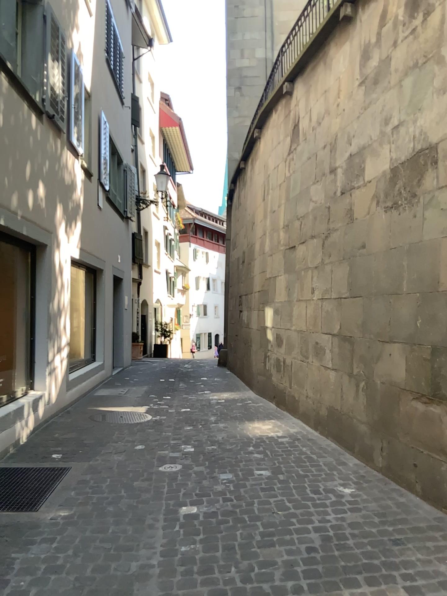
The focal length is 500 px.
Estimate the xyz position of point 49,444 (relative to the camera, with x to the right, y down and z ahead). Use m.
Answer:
(-1.66, 1.41, 4.70)

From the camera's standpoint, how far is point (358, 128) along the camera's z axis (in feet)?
14.6

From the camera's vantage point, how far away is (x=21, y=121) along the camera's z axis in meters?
4.84

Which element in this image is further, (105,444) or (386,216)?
(105,444)

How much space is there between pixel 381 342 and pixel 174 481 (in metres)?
1.90

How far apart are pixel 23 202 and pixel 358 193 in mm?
3188

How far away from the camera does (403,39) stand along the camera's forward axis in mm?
3725

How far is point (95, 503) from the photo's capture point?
11.0 ft

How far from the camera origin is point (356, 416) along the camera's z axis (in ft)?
14.0

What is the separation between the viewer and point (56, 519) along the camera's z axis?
3.11 metres

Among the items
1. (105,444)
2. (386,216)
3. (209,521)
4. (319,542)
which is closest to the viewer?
(319,542)

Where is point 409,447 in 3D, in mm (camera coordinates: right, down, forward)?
(1270, 1033, 3398)

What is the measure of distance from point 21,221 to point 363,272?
3.22 metres

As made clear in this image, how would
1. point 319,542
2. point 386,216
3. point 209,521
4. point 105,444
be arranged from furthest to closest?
point 105,444
point 386,216
point 209,521
point 319,542

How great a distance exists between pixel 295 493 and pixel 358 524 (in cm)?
58

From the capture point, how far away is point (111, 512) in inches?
126

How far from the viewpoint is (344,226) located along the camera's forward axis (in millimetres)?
4668

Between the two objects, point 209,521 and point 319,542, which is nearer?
point 319,542

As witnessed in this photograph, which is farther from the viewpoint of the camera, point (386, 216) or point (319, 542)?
point (386, 216)

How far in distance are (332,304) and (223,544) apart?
8.89 ft

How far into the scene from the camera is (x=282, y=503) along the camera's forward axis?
3.24 metres

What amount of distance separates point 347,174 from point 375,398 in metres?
2.08

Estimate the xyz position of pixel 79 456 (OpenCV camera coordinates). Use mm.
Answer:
(-1276, 1405, 4355)
